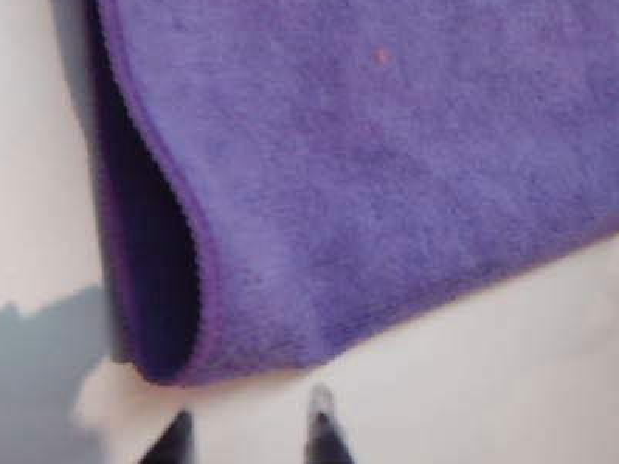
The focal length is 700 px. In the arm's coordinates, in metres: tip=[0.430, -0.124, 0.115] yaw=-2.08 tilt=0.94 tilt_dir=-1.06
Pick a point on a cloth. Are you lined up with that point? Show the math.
Cloth: pixel (407, 65)
Where the gripper would land, going straight down: (81, 398)
Gap right in the image ~ 0.091 m
Gap up in the image ~ 0.098 m
Image right, in the arm's axes = (cos(yaw), sin(yaw)) = (cos(-2.08), sin(-2.08)) = (-0.487, -0.873)
Image up, in the arm's axes = (-sin(yaw), cos(yaw)) = (0.873, -0.487)
Move = gap right * image right + gap up * image up = 0.091 * (-0.487, -0.873) + 0.098 * (0.873, -0.487) = (0.041, -0.127) m
Target = tip + move = (0.430, -0.124) + (0.041, -0.127) = (0.471, -0.251) m
Distance to move = sqrt(0.041**2 + (-0.127)**2) = 0.133 m
Lined up (within 0.02 m)? 0.133 >= 0.02, so no
